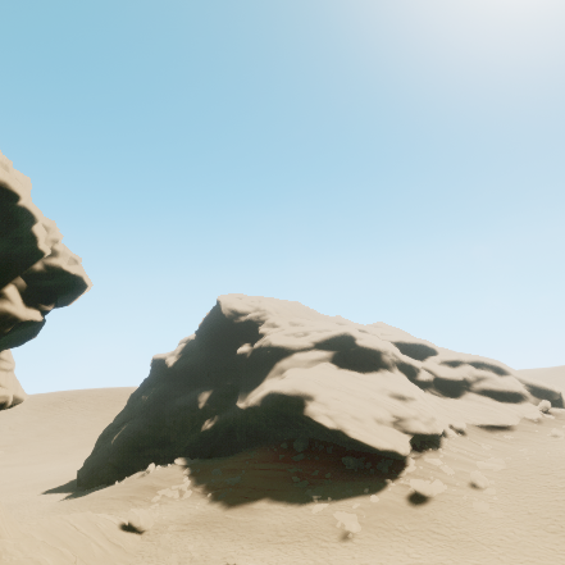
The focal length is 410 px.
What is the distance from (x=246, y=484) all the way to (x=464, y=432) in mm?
19109

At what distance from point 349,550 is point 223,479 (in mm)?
13764

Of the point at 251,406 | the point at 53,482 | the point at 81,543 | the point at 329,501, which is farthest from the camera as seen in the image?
the point at 53,482

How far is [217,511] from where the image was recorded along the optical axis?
26.8 m

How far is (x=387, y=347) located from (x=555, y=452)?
15.9m

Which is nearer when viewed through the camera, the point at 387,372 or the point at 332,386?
the point at 332,386

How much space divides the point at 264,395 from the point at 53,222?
89.2ft

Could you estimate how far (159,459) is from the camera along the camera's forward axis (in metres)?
41.5

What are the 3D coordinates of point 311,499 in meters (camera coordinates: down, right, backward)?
(14.20, 1.94, -25.93)

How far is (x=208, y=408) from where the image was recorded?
41.4 m

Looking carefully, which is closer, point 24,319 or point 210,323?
point 24,319

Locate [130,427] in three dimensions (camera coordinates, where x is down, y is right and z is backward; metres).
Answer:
(16.63, -17.25, -45.89)

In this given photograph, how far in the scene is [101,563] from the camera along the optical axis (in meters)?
20.7

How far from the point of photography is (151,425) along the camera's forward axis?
1766 inches

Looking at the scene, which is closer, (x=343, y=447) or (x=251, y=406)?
(x=343, y=447)

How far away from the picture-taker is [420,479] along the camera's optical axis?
2535 centimetres

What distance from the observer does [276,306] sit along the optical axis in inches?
2148

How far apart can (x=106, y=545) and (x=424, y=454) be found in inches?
849

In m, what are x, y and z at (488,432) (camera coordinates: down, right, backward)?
(13.31, 18.13, -35.09)

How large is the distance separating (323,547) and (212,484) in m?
13.1

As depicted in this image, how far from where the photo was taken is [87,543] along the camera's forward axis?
22.0 metres

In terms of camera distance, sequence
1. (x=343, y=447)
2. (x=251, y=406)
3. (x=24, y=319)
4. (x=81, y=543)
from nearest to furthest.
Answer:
(x=24, y=319) < (x=81, y=543) < (x=343, y=447) < (x=251, y=406)

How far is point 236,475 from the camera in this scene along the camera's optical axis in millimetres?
31124
